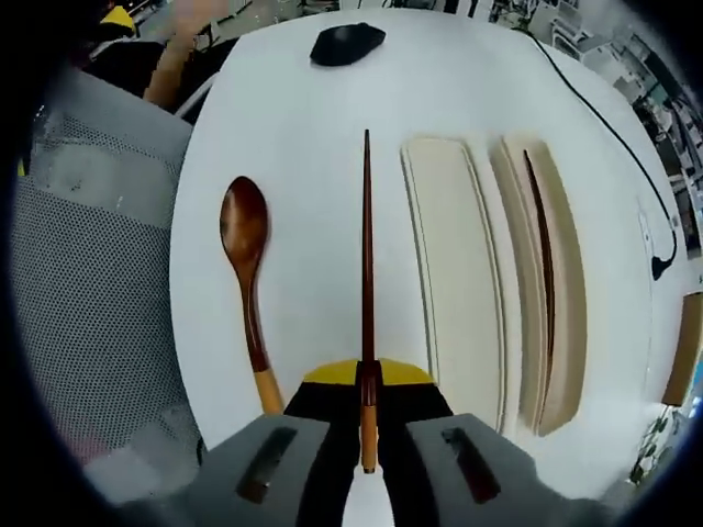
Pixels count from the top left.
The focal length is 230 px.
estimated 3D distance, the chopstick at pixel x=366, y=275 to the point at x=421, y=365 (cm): 6.7
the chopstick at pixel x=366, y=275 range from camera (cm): 13.9
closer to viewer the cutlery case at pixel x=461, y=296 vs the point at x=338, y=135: cutlery case at pixel x=461, y=296
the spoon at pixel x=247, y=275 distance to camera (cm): 13.7
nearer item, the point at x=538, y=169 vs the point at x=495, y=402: point at x=495, y=402
